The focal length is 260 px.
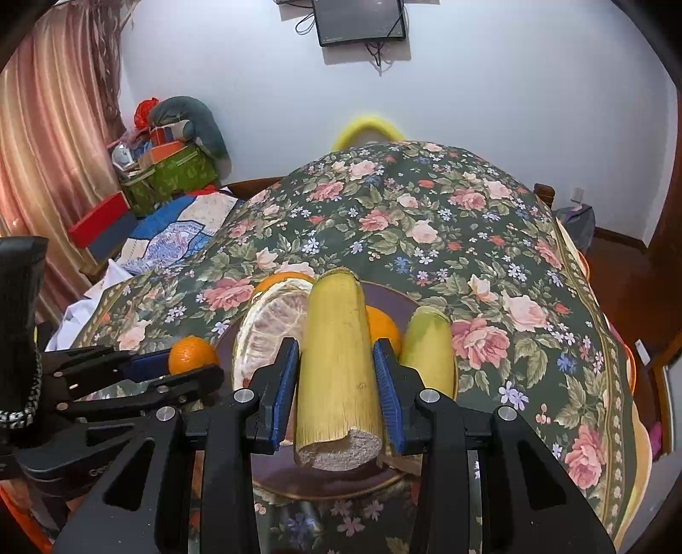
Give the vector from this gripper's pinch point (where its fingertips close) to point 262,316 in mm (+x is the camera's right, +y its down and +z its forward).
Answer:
(-46, -15, 36)

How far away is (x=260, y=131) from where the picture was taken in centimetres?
128.5

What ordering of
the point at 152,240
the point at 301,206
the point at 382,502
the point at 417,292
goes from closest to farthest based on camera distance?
the point at 382,502 → the point at 417,292 → the point at 301,206 → the point at 152,240

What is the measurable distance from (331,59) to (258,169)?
798mm

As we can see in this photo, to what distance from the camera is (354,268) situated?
29.6 cm

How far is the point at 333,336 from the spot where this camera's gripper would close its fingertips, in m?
0.024

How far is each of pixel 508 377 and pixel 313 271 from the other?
228 mm

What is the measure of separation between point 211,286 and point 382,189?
29.0 cm

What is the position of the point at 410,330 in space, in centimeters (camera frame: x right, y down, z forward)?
(5.3, 3.2, 17.3)

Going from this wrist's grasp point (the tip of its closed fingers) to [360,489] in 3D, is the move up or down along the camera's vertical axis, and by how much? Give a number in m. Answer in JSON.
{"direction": "down", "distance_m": 0.079}

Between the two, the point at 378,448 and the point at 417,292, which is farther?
the point at 417,292

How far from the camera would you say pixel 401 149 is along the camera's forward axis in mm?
465

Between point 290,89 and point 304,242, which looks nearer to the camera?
point 304,242

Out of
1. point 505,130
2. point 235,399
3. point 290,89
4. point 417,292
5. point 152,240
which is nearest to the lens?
point 235,399

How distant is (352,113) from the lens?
1122 mm

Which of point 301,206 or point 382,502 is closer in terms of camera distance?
point 382,502

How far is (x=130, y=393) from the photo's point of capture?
182 millimetres

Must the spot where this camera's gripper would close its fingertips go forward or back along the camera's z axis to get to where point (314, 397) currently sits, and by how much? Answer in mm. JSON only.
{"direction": "back", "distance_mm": 40}

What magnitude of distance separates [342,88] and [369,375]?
1.358 meters

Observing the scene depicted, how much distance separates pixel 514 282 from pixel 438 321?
5.95 inches

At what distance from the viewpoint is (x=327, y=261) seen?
0.316m

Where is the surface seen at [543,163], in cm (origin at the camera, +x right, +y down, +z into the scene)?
(111.7, -63.4, 95.9)

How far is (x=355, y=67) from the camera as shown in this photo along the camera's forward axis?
0.943 m

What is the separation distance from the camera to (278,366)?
9.6 cm

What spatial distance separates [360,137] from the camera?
119.0 cm

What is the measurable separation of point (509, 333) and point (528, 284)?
0.089 m

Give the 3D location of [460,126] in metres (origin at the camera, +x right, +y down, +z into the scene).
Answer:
(0.624, -0.760, 1.013)
